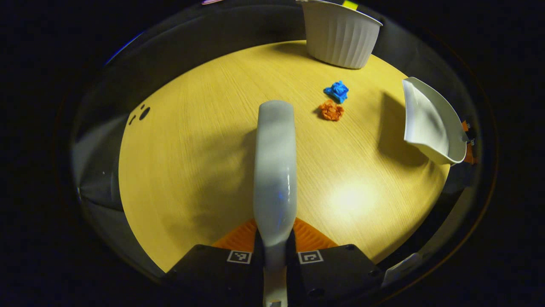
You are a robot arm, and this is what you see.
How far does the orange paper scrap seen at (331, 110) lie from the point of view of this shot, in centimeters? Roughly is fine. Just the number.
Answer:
17
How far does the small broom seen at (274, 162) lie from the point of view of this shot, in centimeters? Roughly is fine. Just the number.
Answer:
11
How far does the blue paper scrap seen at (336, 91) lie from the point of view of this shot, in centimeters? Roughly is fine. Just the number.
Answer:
19
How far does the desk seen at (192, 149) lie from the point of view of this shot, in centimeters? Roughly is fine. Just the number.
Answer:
19
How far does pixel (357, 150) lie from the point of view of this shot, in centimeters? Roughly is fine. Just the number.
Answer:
17
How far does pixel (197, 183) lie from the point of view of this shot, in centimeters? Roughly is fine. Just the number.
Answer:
17
